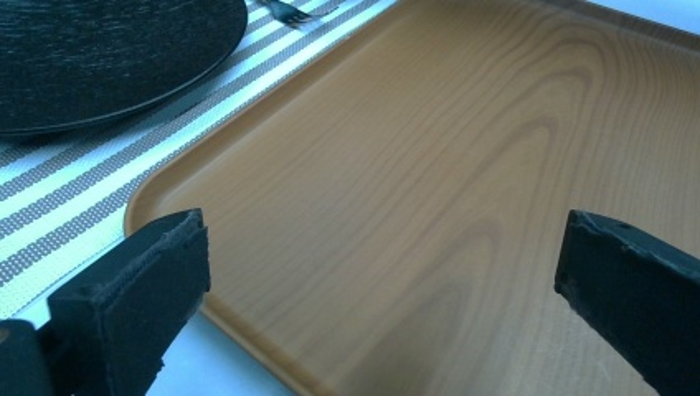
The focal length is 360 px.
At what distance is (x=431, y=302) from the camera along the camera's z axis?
0.498ft

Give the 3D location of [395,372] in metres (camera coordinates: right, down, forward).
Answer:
(0.017, 0.066, 0.135)

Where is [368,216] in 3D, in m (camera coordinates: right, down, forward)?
(0.009, 0.009, 0.176)

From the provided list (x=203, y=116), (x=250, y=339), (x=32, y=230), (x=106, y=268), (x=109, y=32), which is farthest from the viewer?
(x=109, y=32)

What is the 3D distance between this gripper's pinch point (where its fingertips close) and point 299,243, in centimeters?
6.3

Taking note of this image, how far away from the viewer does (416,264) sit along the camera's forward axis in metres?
0.162

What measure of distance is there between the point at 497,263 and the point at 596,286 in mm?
90

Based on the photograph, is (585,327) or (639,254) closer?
(639,254)

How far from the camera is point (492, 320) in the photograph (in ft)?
0.486

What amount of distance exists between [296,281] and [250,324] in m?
0.025

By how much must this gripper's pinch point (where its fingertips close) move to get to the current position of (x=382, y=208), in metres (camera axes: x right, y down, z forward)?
(0.006, -0.002, 0.066)

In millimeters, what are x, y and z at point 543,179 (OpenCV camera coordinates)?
(107, -11, 198)

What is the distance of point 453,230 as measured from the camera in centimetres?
17.4

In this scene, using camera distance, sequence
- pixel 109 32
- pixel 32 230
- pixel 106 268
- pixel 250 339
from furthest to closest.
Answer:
pixel 109 32 → pixel 32 230 → pixel 250 339 → pixel 106 268

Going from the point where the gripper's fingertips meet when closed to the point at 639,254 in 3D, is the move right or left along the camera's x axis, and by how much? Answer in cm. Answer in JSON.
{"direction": "right", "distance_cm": 4.5}

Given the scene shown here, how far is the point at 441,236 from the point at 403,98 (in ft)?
0.340

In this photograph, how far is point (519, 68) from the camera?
10.29 inches

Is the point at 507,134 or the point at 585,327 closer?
the point at 585,327

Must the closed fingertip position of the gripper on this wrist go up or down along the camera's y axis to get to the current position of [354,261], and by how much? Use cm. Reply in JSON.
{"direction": "down", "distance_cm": 2.1}

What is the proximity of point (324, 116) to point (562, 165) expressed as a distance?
0.464ft

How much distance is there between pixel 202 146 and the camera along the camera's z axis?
186 millimetres

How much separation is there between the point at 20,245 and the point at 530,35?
35.7 centimetres

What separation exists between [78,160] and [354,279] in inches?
6.31

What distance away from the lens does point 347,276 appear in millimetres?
157

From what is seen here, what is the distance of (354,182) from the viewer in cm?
18.9

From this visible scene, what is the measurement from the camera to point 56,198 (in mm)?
175
